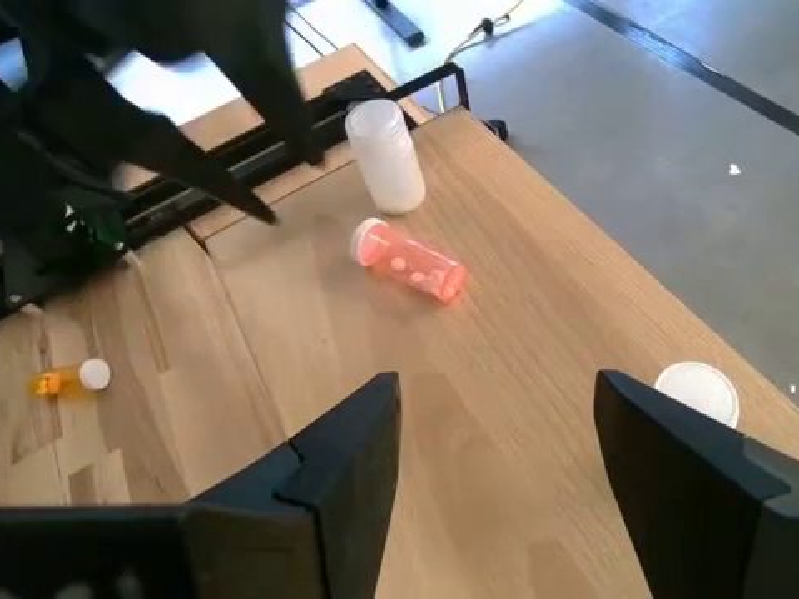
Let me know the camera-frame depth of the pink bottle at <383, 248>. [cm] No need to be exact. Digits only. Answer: 31
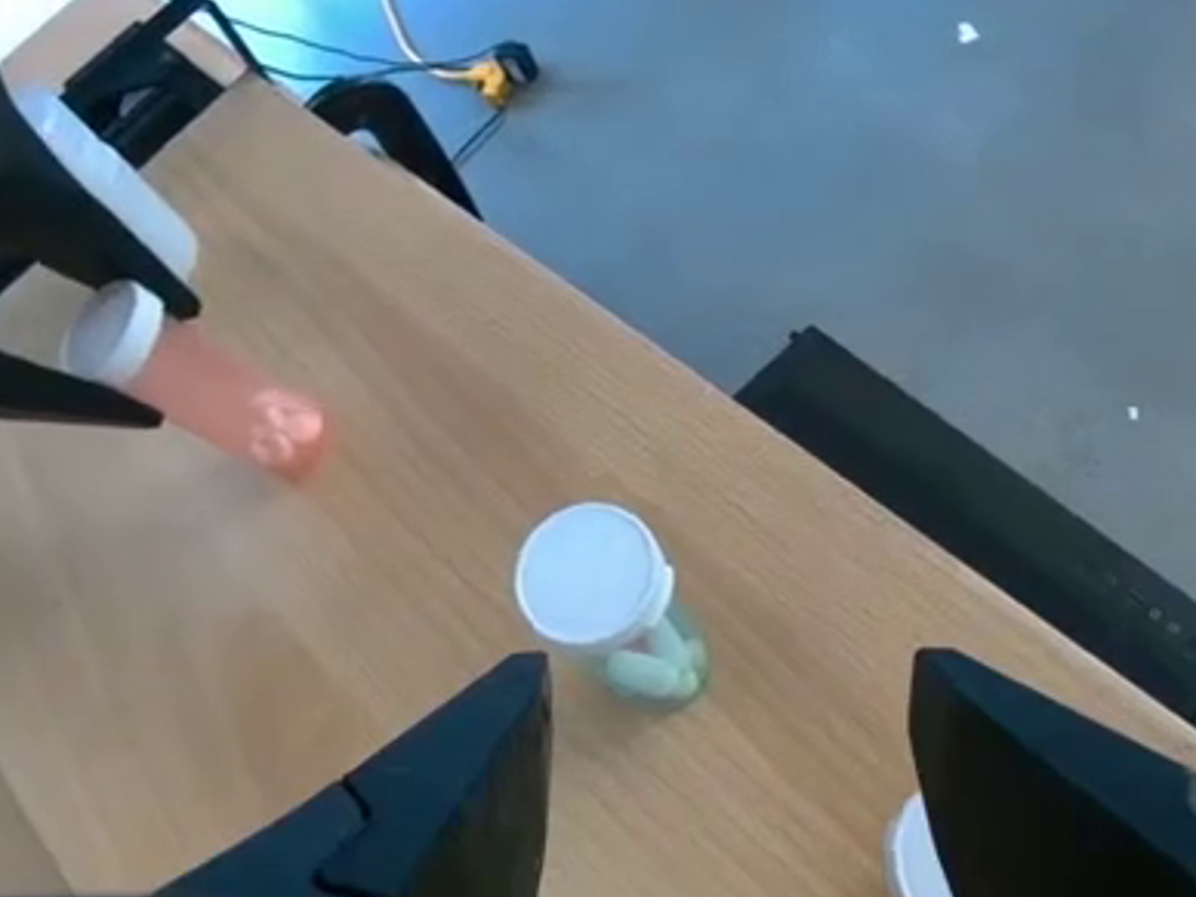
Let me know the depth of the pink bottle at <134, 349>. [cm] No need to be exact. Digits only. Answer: 25
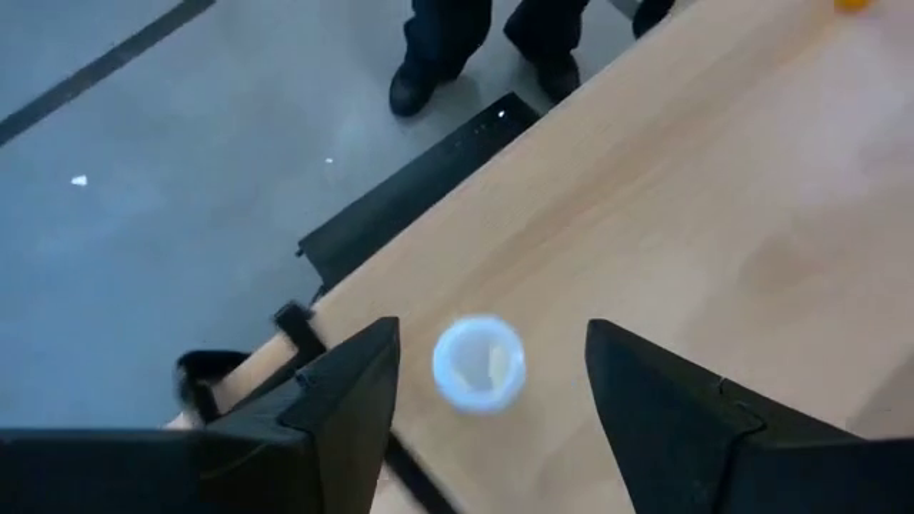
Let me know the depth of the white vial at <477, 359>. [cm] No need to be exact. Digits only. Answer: 21
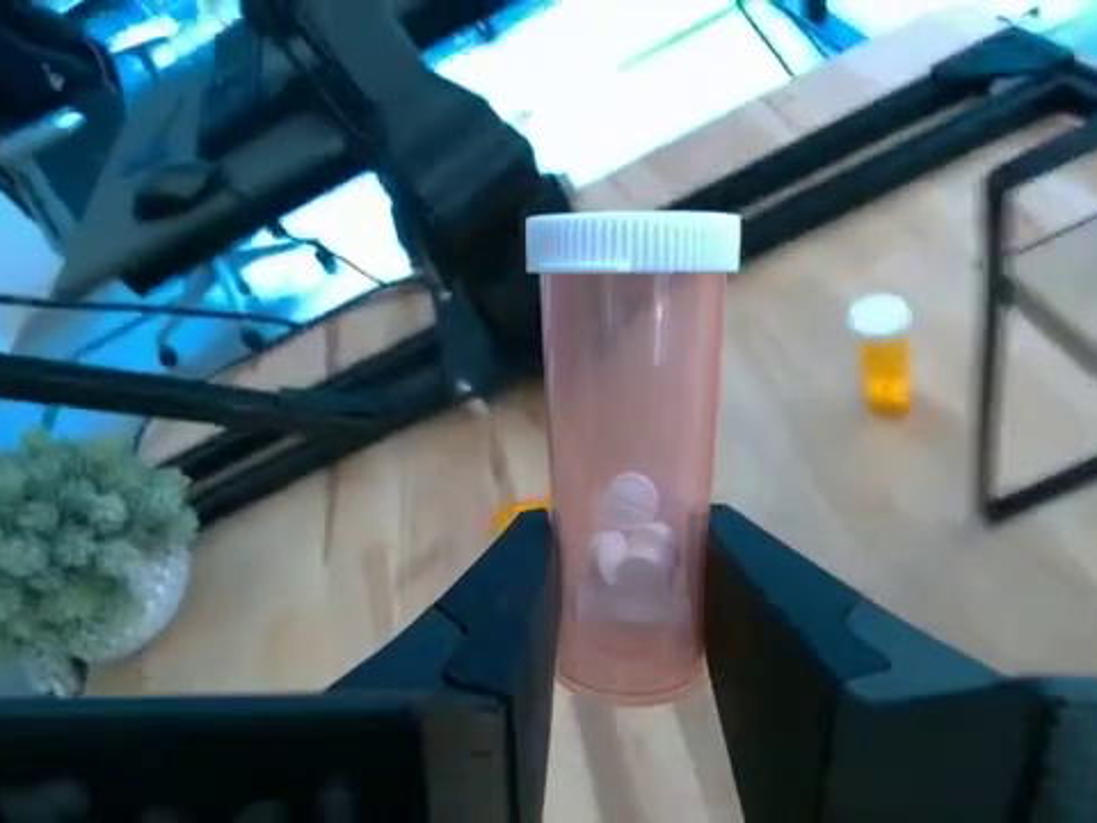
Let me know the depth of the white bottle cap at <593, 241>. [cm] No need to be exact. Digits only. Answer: 9
